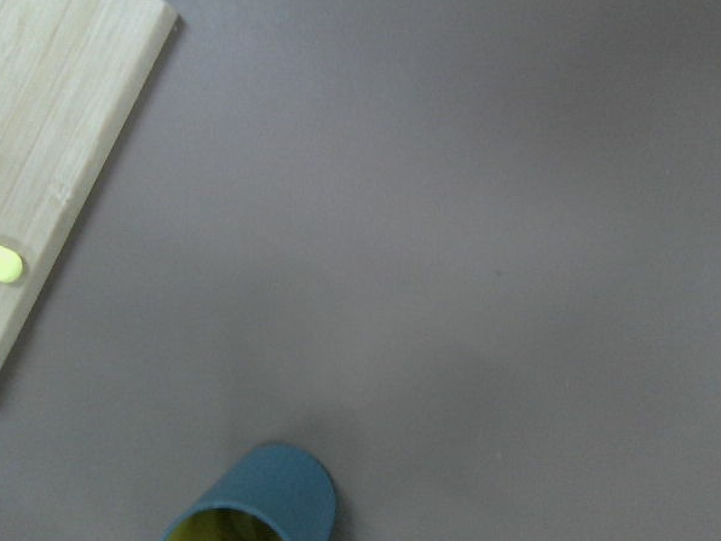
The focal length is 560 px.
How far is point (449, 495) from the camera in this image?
1.186 feet

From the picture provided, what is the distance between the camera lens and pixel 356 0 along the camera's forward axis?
35.9 cm

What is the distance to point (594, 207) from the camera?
34.3 centimetres

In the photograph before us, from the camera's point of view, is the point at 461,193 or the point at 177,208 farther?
the point at 177,208

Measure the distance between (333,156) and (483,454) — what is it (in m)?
0.214

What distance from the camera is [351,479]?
0.370 metres

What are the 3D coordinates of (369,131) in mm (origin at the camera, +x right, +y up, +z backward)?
(6, 90, -361)

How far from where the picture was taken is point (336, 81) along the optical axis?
0.363 meters

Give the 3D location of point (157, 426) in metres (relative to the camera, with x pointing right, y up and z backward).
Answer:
(-0.140, -0.108, -0.387)

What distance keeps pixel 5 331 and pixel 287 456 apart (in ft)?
0.700

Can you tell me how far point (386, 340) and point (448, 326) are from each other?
41mm

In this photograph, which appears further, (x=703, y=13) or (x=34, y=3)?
(x=34, y=3)

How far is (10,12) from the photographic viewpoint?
0.373 m

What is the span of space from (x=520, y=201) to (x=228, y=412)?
0.237 metres

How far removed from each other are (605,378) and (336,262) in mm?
182

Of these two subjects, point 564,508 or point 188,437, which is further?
point 188,437

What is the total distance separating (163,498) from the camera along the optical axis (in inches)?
15.28

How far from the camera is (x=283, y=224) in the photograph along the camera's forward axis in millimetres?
370

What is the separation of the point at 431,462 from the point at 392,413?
0.040 m

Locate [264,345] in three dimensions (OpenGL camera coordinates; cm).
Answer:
(-6.4, -5.0, -37.5)

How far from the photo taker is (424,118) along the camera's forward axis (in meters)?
0.356
